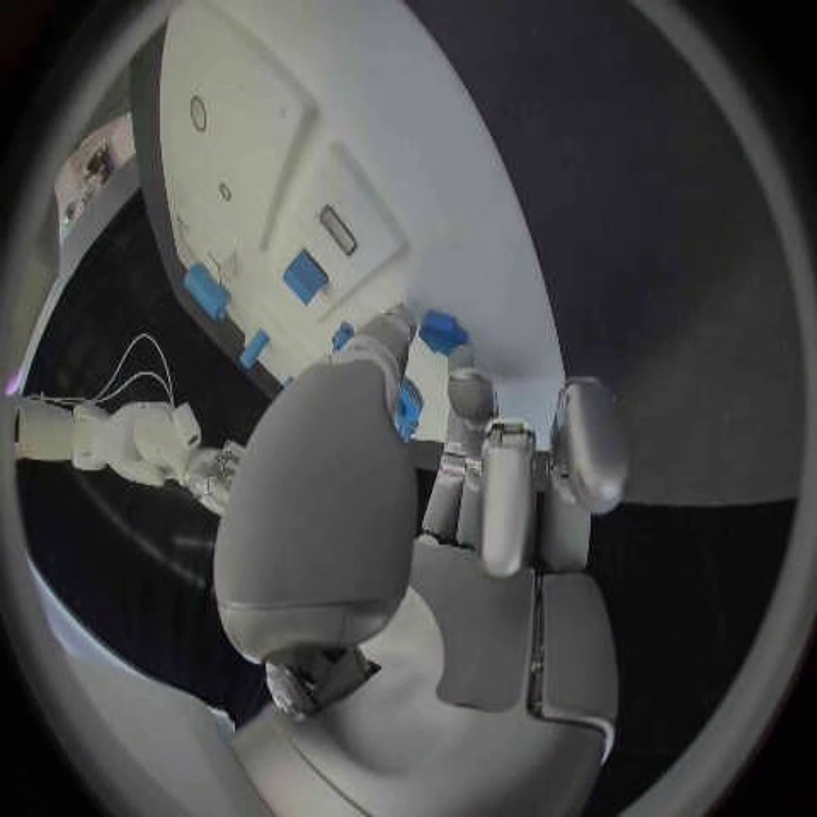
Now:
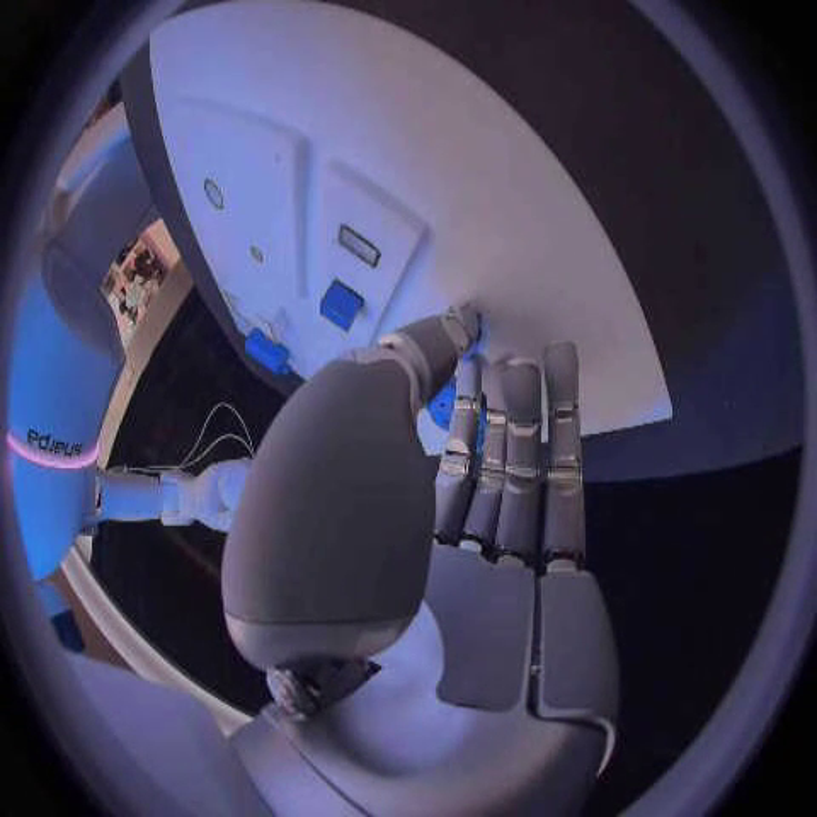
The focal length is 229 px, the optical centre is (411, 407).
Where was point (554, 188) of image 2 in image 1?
[523, 256]
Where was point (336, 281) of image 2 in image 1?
[304, 252]
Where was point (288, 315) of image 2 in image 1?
[240, 263]
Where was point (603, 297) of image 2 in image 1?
[538, 348]
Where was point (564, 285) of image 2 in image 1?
[508, 329]
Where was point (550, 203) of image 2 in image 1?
[517, 266]
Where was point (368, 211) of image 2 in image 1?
[358, 205]
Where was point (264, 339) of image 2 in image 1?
[207, 278]
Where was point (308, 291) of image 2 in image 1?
[269, 247]
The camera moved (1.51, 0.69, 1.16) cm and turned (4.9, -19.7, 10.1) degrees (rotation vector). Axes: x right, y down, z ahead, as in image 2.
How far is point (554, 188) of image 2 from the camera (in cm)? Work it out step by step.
Same point in image 1: (523, 256)
Lens distortion: too large to triangulate
Estimated depth ≈ 5.9 cm
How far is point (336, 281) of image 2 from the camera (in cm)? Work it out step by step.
Same point in image 1: (304, 252)
Lens distortion: too large to triangulate
Estimated depth ≈ 12.9 cm
